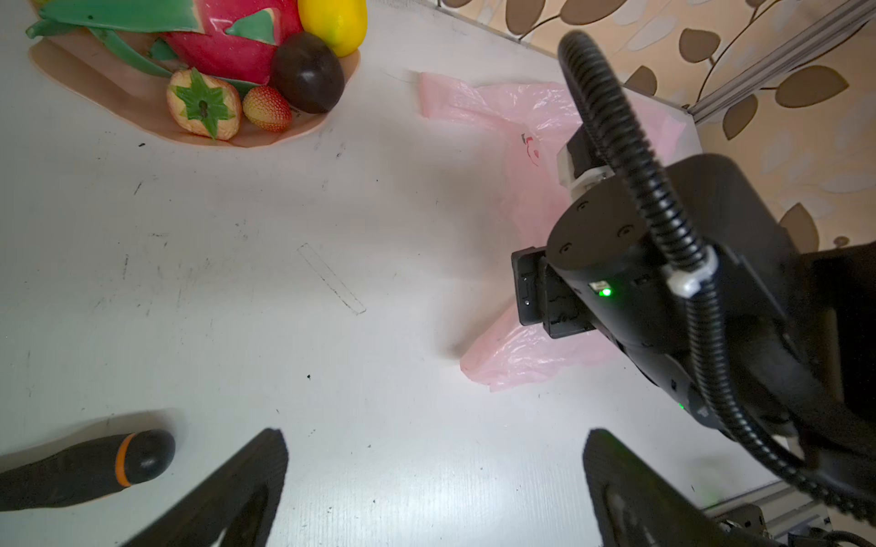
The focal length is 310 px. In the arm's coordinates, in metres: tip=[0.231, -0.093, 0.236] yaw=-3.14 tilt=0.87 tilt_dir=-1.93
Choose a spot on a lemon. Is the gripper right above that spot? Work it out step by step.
Lemon: at (336, 19)
Going straight down, the gripper lands at: (340, 406)
Error right in the picture: about -0.048 m
Error up in the picture: about 0.307 m
Picture right, in the arm's axes = (cos(yaw), sin(yaw)) = (cos(-3.14), sin(-3.14)) = (-1.000, -0.002)
Picture up, in the arm's axes = (-sin(yaw), cos(yaw)) = (0.002, -1.000)
Move = error right * picture right + error up * picture up = -0.048 * (-1.000, -0.002) + 0.307 * (0.002, -1.000) = (0.049, -0.307) m
Goal = tip + move = (0.231, -0.093) + (0.049, -0.307) = (0.280, -0.400) m
Length of the move = sqrt(0.049^2 + (-0.307)^2) = 0.311 m
Lined up (within 0.02 m)? 0.311 >= 0.02, so no
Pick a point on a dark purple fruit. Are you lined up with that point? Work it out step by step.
Dark purple fruit: at (305, 65)
Going straight down, the gripper lands at: (340, 406)
Error right in the picture: about -0.067 m
Error up in the picture: about 0.261 m
Picture right, in the arm's axes = (cos(yaw), sin(yaw)) = (cos(-3.14), sin(-3.14)) = (-1.000, -0.002)
Picture up, in the arm's axes = (-sin(yaw), cos(yaw)) = (0.002, -1.000)
Move = error right * picture right + error up * picture up = -0.067 * (-1.000, -0.002) + 0.261 * (0.002, -1.000) = (0.068, -0.261) m
Goal = tip + move = (0.231, -0.093) + (0.068, -0.261) = (0.299, -0.354) m
Length of the move = sqrt(0.068^2 + (-0.261)^2) = 0.270 m
Lined up (within 0.02 m)? 0.270 >= 0.02, so no
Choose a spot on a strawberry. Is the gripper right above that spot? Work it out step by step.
Strawberry: at (266, 107)
Going straight down, the gripper lands at: (340, 406)
Error right in the picture: about -0.097 m
Error up in the picture: about 0.240 m
Picture right, in the arm's axes = (cos(yaw), sin(yaw)) = (cos(-3.14), sin(-3.14)) = (-1.000, -0.002)
Picture up, in the arm's axes = (-sin(yaw), cos(yaw)) = (0.002, -1.000)
Move = error right * picture right + error up * picture up = -0.097 * (-1.000, -0.002) + 0.240 * (0.002, -1.000) = (0.097, -0.240) m
Goal = tip + move = (0.231, -0.093) + (0.097, -0.240) = (0.328, -0.333) m
Length of the move = sqrt(0.097^2 + (-0.240)^2) = 0.259 m
Lined up (within 0.02 m)? 0.259 >= 0.02, so no
